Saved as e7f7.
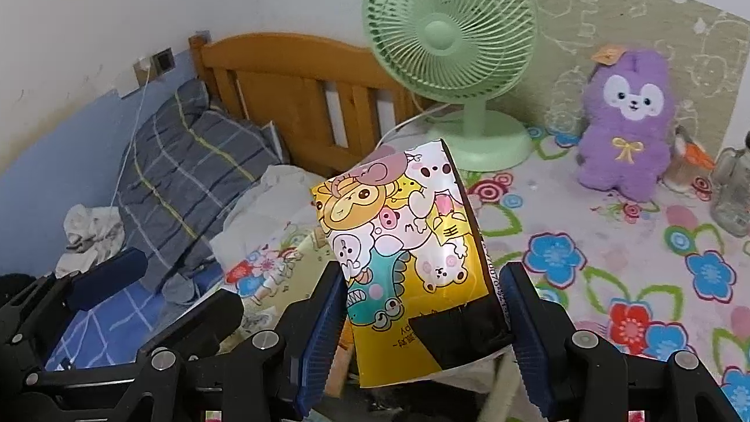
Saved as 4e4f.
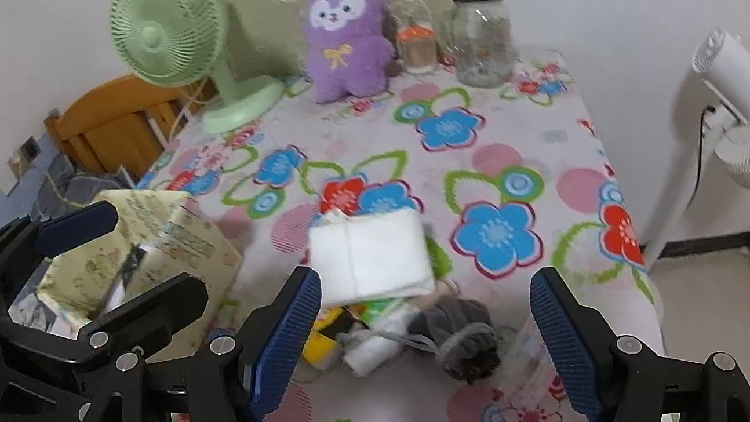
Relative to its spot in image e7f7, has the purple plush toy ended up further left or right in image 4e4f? left
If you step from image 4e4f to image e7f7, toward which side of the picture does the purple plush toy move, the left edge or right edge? right edge
